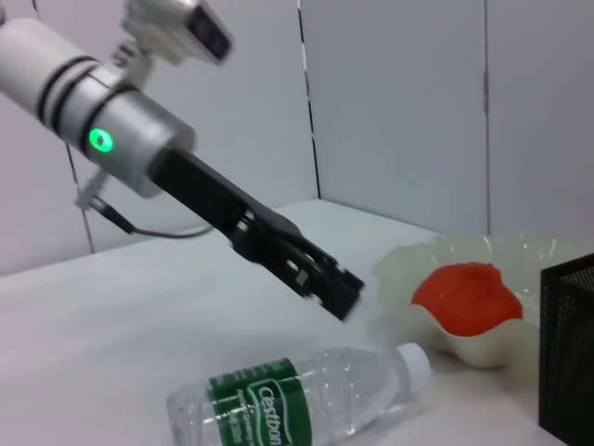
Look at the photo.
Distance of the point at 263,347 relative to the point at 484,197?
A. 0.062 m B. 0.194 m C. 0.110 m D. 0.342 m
D. 0.342 m

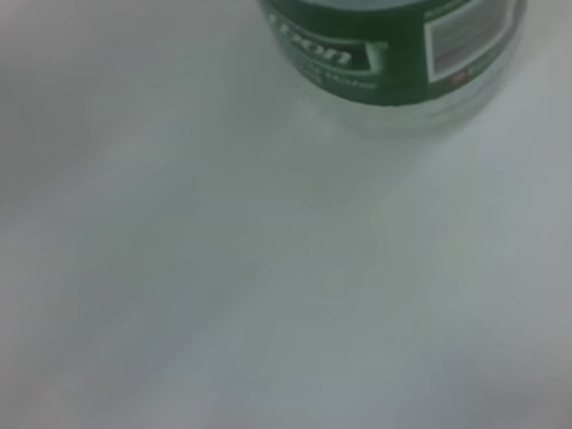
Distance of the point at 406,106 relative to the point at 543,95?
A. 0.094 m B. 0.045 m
B. 0.045 m

